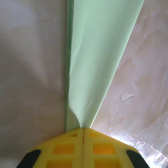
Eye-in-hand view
> Say the depth of the surface at x=162, y=17. Answer in a sentence.
The surface at x=162, y=17 has a depth from the camera of 4.0 inches.
> If you measured from the camera, would the small white fleck at x=127, y=97 or the surface at x=19, y=80 be closer? Answer in a sentence.
In the depth comparison of the small white fleck at x=127, y=97 and the surface at x=19, y=80, the closer one is the surface at x=19, y=80.
> The surface at x=148, y=32 and the surface at x=37, y=104: which one is nearer to the camera? Answer in a sentence.
When the surface at x=148, y=32 and the surface at x=37, y=104 are compared by distance to the camera, the closer is the surface at x=37, y=104.
> Give the depth of the surface at x=103, y=127 relative to the camera. Answer in a sentence.
Relative to the camera, the surface at x=103, y=127 sits at a depth of 4.2 inches.
